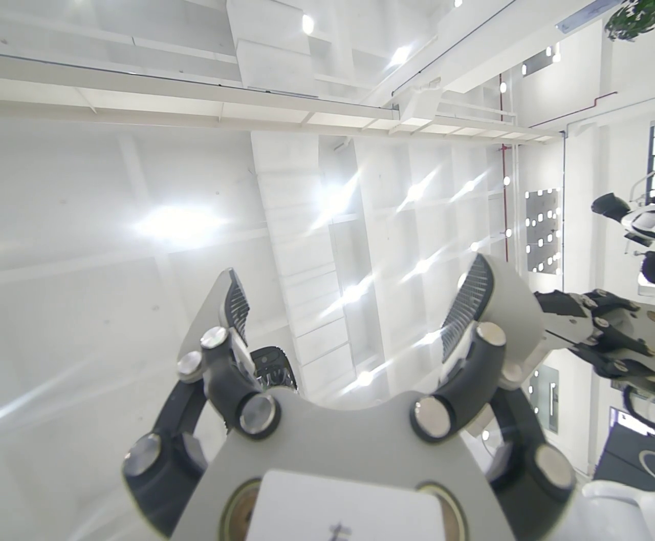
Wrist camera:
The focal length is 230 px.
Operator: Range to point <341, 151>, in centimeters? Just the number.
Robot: 331.1
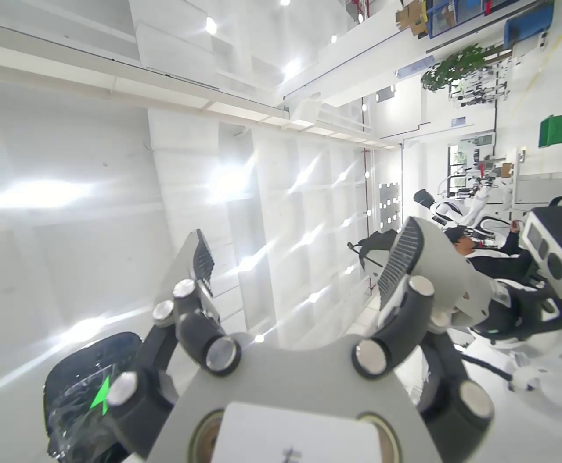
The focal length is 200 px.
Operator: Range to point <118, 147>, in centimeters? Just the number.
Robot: 260.2
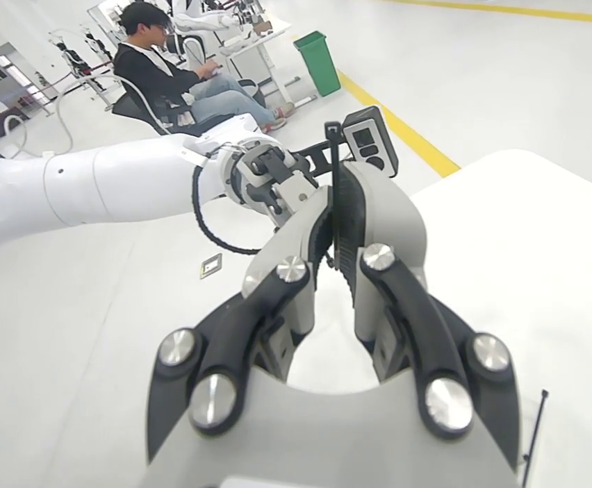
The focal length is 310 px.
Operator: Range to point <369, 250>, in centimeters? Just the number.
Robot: 8.5
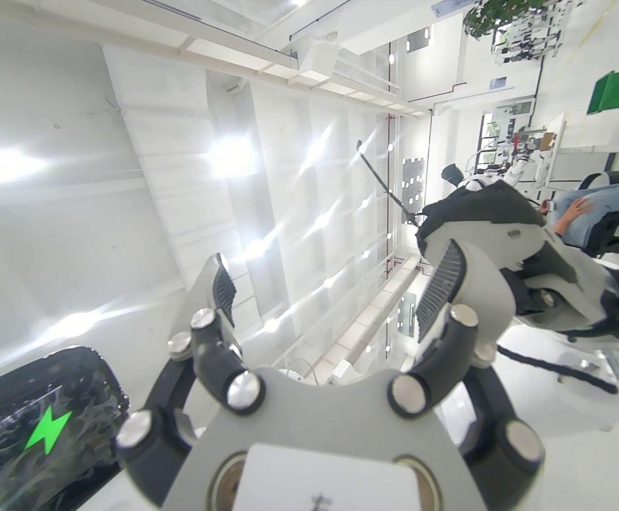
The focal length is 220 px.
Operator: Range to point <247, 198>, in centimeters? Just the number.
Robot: 387.9
